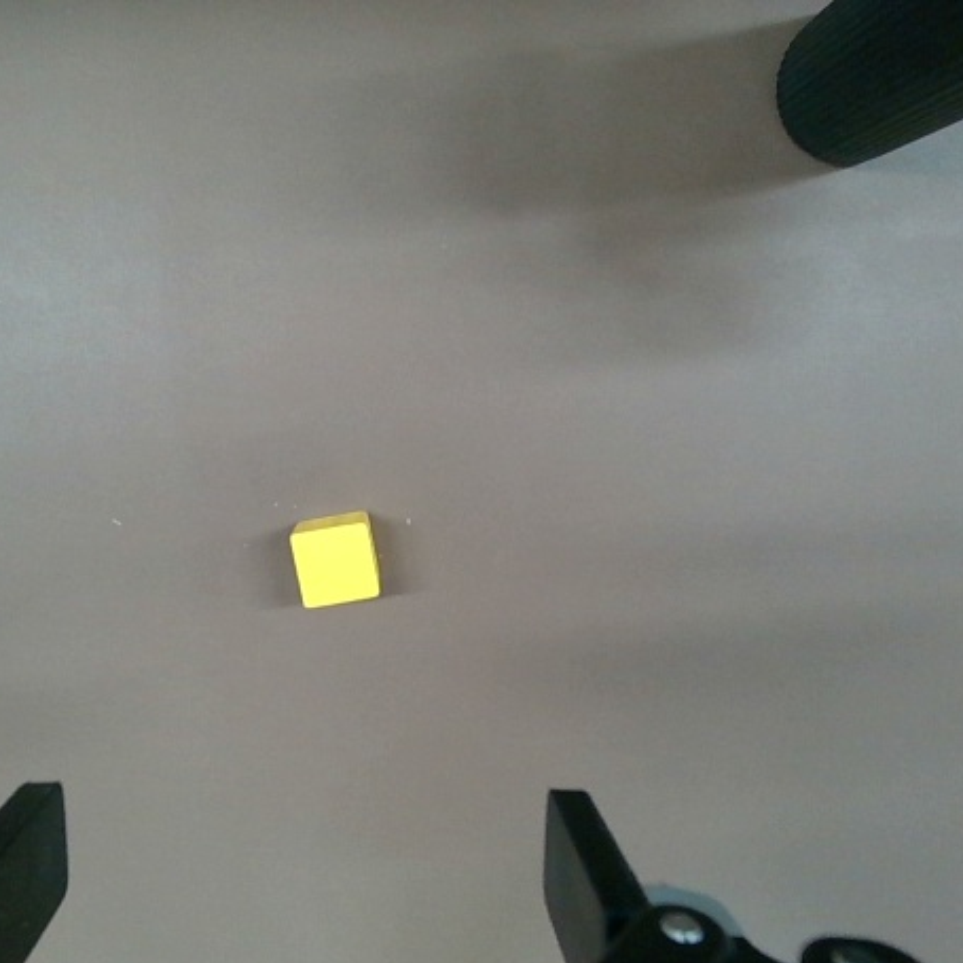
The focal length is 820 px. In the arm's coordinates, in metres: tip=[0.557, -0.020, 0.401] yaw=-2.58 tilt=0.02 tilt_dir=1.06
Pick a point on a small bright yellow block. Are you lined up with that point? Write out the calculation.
Small bright yellow block: pixel (331, 549)
Where the gripper would land: (354, 536)
Error right in the picture ≈ -0.014 m
Error up in the picture ≈ -0.009 m
Picture right, in the arm's axes = (cos(yaw), sin(yaw)) = (cos(-2.58), sin(-2.58)) = (-0.846, -0.533)
Picture up, in the arm's axes = (-sin(yaw), cos(yaw)) = (0.533, -0.846)
Move = error right * picture right + error up * picture up = -0.014 * (-0.846, -0.533) + (-0.009) * (0.533, -0.846) = (0.007, 0.015) m
Target = tip + move = (0.557, -0.020) + (0.007, 0.015) = (0.564, -0.005) m
Distance to move = sqrt(0.007^2 + 0.015^2) = 0.017 m
Lined up (within 0.02 m)? 0.017 < 0.02, so yes
